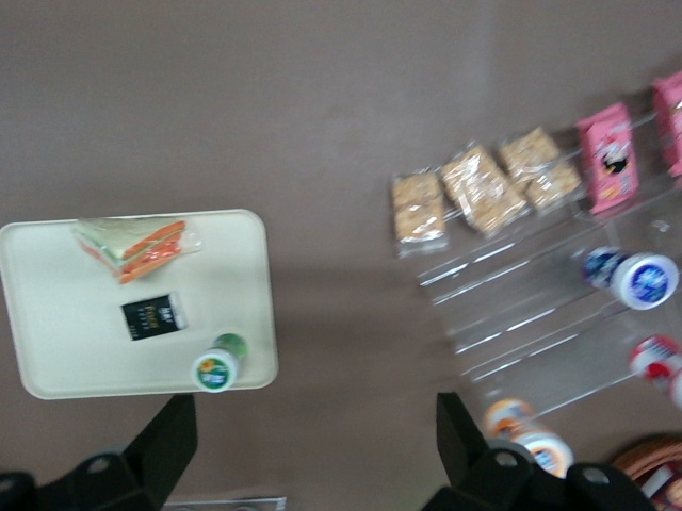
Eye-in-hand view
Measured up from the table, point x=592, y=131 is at 7 cm.
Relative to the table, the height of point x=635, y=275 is 17 cm.
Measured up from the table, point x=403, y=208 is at 4 cm.
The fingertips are 44 cm off the table.
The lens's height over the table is 58 cm.
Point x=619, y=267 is 15 cm above the table.
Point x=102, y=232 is 6 cm above the table.
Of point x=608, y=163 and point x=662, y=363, point x=662, y=363 is higher.
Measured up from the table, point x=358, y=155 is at 0 cm.
